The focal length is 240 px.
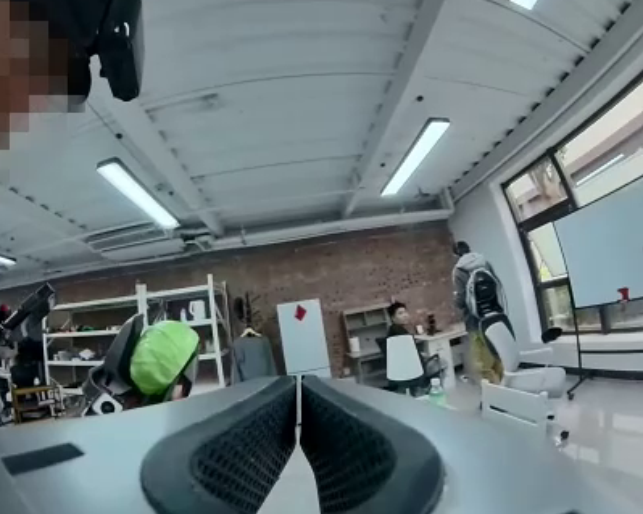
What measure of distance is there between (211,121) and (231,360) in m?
2.874

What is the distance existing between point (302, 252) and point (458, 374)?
10.350ft

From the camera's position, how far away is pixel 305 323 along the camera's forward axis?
9.491 ft

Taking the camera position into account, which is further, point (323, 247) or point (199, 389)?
point (323, 247)

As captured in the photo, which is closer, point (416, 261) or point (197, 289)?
point (197, 289)

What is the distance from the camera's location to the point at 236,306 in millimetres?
3096

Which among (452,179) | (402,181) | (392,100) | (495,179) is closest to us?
(392,100)

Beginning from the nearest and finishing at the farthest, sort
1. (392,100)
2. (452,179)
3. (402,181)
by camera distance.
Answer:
(392,100)
(402,181)
(452,179)

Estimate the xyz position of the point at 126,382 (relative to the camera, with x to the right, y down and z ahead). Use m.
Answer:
(-0.240, 0.159, 0.228)

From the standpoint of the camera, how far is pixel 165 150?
173.2 cm

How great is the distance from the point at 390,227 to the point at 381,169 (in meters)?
1.328

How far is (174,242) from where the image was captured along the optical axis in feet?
9.961

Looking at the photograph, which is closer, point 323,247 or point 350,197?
point 350,197

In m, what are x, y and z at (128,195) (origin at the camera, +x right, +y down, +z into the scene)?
(-1.628, -0.531, 1.670)

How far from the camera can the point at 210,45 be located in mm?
1089

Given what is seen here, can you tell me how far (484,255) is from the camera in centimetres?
344.3

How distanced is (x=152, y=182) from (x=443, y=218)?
4417mm

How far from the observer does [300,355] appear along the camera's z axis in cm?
277.2

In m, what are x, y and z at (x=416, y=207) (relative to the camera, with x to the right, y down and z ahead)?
(1.683, -0.877, 4.163)

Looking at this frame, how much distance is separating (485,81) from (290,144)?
1.858 m

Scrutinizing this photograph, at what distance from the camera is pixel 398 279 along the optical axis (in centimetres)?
381.6

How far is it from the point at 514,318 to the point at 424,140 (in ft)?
9.182

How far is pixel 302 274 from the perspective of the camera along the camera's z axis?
3.674 meters
